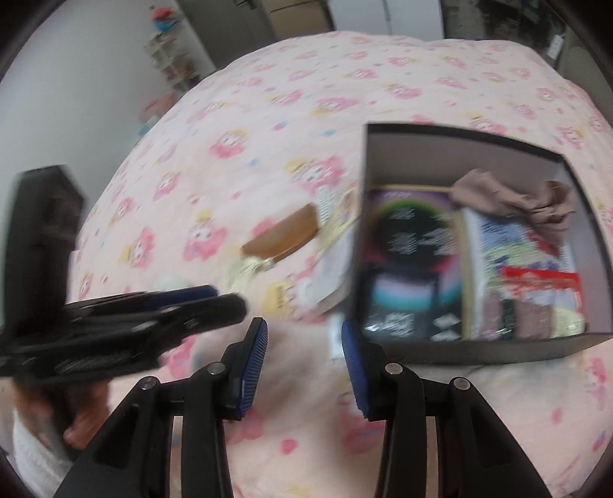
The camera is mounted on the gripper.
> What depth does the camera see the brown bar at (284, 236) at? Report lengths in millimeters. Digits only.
279
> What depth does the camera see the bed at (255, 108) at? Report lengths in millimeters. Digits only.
472
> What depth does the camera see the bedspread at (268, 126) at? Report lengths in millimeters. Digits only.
410
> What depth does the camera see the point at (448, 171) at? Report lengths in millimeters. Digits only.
237
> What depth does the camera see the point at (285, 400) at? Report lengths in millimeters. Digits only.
195
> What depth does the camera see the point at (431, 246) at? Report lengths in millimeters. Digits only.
202
